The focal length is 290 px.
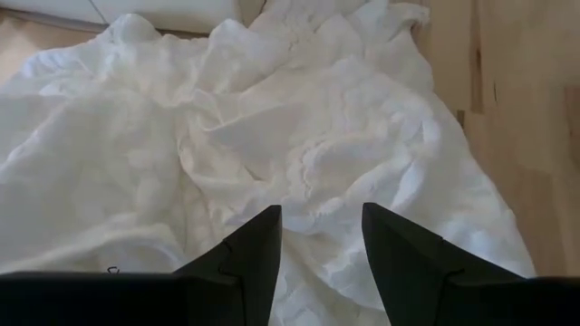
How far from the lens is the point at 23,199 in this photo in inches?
5.04

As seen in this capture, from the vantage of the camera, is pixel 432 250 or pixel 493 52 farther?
pixel 493 52

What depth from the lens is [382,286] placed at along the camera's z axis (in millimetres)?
87

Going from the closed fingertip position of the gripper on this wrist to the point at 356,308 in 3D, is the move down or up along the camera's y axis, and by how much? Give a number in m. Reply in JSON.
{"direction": "down", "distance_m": 0.062}

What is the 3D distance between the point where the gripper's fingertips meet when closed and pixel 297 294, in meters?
0.07

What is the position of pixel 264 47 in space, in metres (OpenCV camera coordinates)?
(-0.020, -0.087, 0.215)

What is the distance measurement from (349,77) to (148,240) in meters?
0.16

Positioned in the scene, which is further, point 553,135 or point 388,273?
point 553,135

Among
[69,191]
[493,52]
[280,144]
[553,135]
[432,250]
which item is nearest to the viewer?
[432,250]

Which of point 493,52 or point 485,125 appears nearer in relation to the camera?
point 485,125

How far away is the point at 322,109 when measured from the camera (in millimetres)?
197

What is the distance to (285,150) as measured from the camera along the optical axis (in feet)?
0.60

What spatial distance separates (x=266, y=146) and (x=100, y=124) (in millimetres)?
95

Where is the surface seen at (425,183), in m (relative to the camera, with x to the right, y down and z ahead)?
(0.073, 0.010, 0.160)

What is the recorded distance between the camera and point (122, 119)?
168 mm

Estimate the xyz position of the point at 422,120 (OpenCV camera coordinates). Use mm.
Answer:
(80, -27, 179)

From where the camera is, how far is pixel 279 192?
166 mm

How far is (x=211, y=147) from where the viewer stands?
187mm

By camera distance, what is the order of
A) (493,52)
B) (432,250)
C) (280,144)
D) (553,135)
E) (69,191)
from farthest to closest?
(493,52) > (553,135) > (280,144) > (69,191) > (432,250)

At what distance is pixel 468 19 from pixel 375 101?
0.588 feet

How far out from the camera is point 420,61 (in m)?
0.23

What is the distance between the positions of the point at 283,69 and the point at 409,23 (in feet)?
0.42

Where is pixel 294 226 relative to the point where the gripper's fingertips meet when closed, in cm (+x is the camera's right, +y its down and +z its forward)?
(-0.8, 1.5, 5.3)

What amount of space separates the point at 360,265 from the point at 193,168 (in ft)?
0.37

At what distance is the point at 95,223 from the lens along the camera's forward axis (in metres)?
0.14

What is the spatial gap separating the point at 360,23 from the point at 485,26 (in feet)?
0.45

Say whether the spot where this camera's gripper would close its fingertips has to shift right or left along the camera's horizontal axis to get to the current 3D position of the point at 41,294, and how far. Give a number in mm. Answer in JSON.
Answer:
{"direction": "left", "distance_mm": 40}
